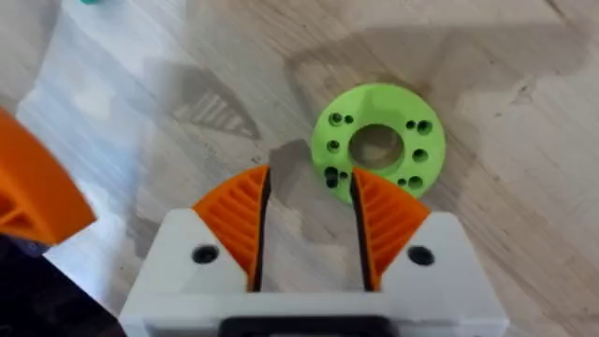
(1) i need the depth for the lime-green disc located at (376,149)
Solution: 24.7 cm
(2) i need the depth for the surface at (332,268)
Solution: 28.3 cm
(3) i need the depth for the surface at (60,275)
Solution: 35.1 cm
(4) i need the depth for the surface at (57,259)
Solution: 34.4 cm
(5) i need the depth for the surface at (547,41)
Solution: 21.0 cm
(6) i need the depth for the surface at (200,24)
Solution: 25.1 cm
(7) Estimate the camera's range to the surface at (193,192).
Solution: 29.0 cm
